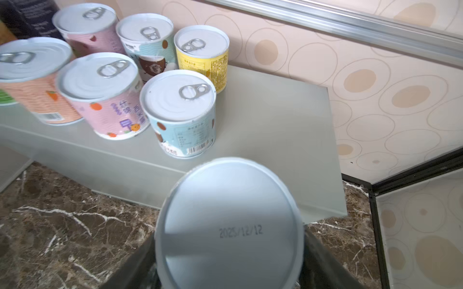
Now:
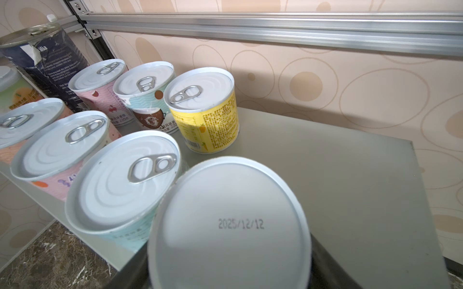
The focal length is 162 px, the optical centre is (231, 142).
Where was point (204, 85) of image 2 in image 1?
[205, 39]
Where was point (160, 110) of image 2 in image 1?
[164, 59]
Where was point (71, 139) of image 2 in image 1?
[105, 75]
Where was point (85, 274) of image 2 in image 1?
[58, 241]
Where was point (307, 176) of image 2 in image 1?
[275, 107]
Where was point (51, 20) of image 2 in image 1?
out of view
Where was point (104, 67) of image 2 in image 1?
[88, 11]
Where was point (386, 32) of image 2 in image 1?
[318, 16]
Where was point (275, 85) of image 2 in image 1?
[242, 49]
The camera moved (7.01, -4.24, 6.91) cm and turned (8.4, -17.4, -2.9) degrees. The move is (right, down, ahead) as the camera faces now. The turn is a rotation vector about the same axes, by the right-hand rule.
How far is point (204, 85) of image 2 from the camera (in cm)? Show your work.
Same point in image 1: (205, 39)
Lens distortion: small, but non-square pixels can throw off triangulation
Estimated depth ≈ 17.3 cm
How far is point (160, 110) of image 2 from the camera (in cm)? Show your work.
Same point in image 1: (164, 59)
Lens distortion: small, but non-square pixels can throw off triangulation
Estimated depth ≈ 19.7 cm
